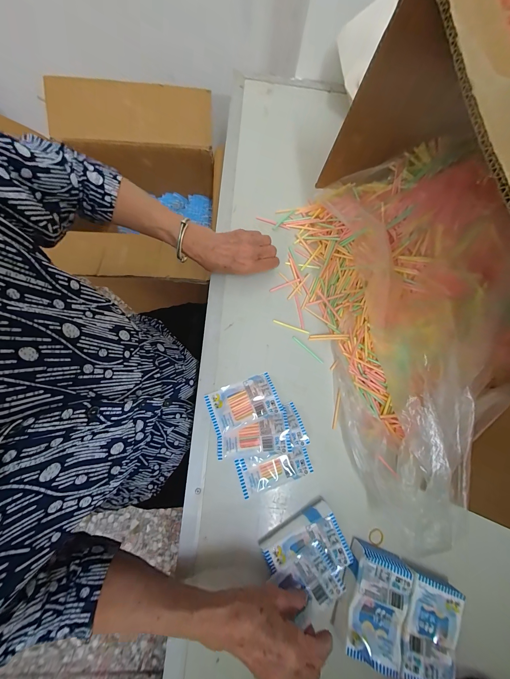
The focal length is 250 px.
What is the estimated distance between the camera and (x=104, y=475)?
0.264 m

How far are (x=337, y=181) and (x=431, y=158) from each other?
0.474 feet

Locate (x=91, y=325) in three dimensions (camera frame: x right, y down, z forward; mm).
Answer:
(-172, -14, 260)

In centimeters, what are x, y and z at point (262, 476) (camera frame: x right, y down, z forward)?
(1.1, 19.4, 35.0)

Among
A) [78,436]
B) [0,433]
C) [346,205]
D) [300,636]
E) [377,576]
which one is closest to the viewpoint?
[0,433]

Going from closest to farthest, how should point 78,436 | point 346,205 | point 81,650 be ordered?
point 78,436, point 346,205, point 81,650

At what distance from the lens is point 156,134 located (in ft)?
1.959

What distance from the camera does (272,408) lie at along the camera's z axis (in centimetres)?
37.2

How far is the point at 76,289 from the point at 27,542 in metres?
0.220

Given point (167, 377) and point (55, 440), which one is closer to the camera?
point (55, 440)

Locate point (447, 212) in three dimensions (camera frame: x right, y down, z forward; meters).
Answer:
(0.298, -0.197, 0.382)

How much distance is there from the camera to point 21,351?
18.9 centimetres

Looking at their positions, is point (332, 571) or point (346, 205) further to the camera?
point (346, 205)

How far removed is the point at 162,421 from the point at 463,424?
38.7cm

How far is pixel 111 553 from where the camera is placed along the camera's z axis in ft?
1.000

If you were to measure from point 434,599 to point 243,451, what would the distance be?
0.302 meters

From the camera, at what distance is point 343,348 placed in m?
0.395

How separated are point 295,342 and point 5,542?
1.214ft

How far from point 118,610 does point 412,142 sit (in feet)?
2.304

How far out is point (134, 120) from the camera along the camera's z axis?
22.83 inches

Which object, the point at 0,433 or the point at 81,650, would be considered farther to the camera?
the point at 81,650

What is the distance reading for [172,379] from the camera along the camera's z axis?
1.337ft

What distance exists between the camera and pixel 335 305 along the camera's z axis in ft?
1.370
